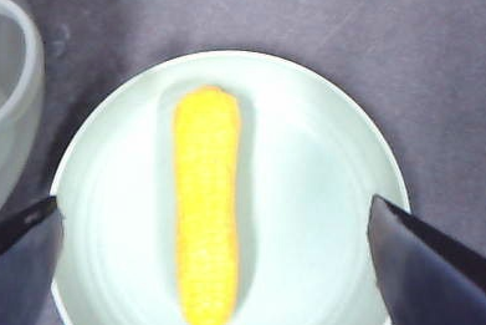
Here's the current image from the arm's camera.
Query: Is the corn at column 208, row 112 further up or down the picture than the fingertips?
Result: Up.
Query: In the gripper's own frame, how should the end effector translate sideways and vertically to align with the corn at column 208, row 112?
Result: 0.4 centimeters to the left; 4.6 centimeters down.
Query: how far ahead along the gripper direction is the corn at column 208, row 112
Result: Approx. 17.4 centimeters.
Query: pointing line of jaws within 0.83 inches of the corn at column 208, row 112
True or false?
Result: false
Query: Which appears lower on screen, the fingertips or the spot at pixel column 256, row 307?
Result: The spot at pixel column 256, row 307.
